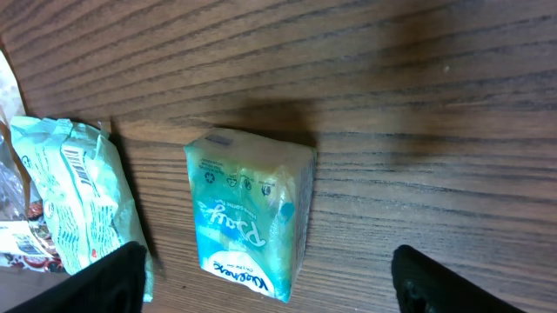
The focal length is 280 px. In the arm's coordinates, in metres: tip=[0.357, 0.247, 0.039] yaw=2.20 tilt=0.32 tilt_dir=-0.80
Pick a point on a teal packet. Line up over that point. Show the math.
Teal packet: pixel (250, 169)
Spot straight below the gripper: (290, 225)
Offset right in the picture ≈ -0.016 m
Offset up in the picture ≈ 0.022 m
Picture right, in the arm's axes = (cos(yaw), sin(yaw)) = (cos(2.20), sin(2.20)) = (-0.589, 0.808)
Picture up, in the arm's axes = (-sin(yaw), cos(yaw)) = (-0.808, -0.589)
Move = offset right × picture right + offset up × picture up = -0.016 × (-0.589, 0.808) + 0.022 × (-0.808, -0.589) = (-0.008, -0.026) m
New position = tip + move = (0.357, 0.247) + (-0.008, -0.026) = (0.349, 0.221) m
Length of the move = √((-0.008)² + (-0.026)²) = 0.027 m
Lined up before moving (within 0.02 m)? 0.027 ≥ 0.02, so no
